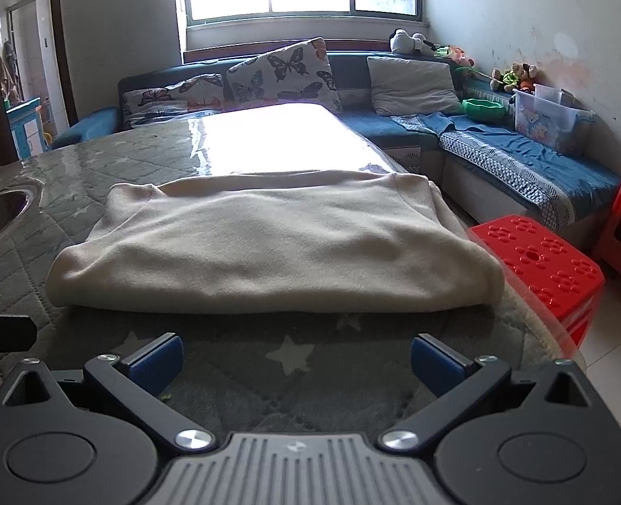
- Verify: the surface at (476, 9) has smaller depth from the camera than the surface at (108, 365). Return a boolean.
- False
- Verify: the surface at (180, 129) has smaller depth from the camera than the surface at (534, 207). Return a boolean.
- True
- Verify: the surface at (177, 368) has smaller depth from the camera than the surface at (353, 307). Return a boolean.
- True
- Tell me the distance from the camera to the surface at (327, 36). Reply in plain English.
- I'd say 98.3 inches.
- Now find how far the surface at (327, 36) is from the surface at (476, 9). Reply in plain English.
- About 48.3 inches, straight-line.
